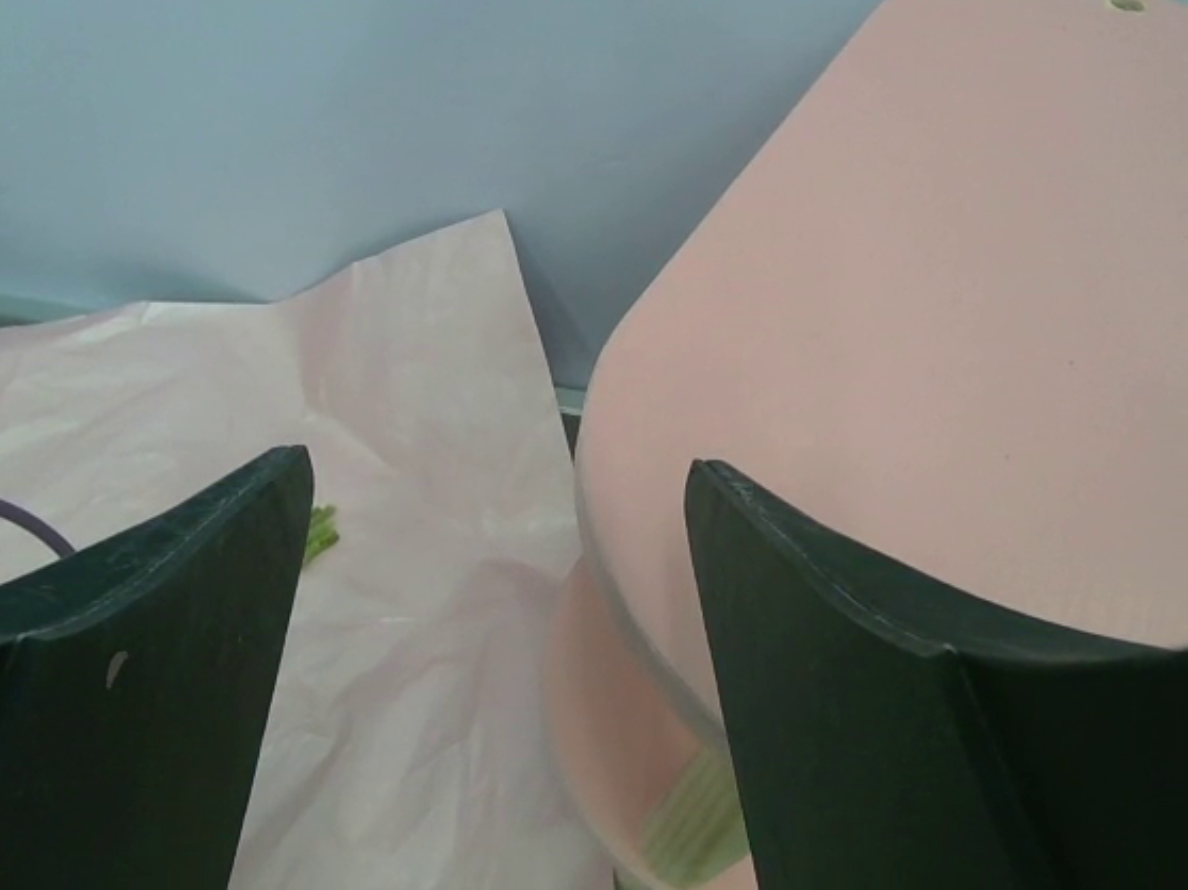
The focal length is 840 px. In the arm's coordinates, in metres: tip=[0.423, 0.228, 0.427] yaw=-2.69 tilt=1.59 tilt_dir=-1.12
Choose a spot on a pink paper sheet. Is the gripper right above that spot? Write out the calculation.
Pink paper sheet: at (405, 778)
Where the gripper would land: (499, 866)
Error right in the image ≈ -0.052 m
Error up in the image ≈ 0.050 m
Image right, in the arm's axes = (cos(yaw), sin(yaw)) = (cos(-2.69), sin(-2.69)) = (-0.900, -0.436)
Image up, in the arm's axes = (-sin(yaw), cos(yaw)) = (0.436, -0.900)
Move = error right × image right + error up × image up = -0.052 × (-0.900, -0.436) + 0.050 × (0.436, -0.900) = (0.069, -0.022) m
New position = tip + move = (0.423, 0.228) + (0.069, -0.022) = (0.492, 0.206) m
Distance to move = √(0.069² + (-0.022)²) = 0.072 m
Lined up (within 0.02 m)? 0.072 ≥ 0.02, so no
